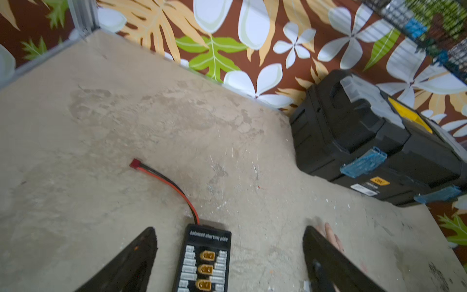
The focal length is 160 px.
1. In gripper-forward terms, how far away is the black toolbox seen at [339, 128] from the tips? Measure in centimeters.
23
2. sideways move needed to align with the black toolbox? Measure in centimeters. Positive means right.
+21
